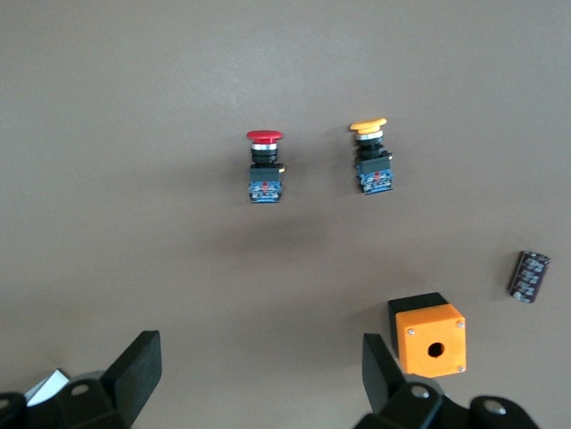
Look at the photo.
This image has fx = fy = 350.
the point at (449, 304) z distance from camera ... 43.1 centimetres
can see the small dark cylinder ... True
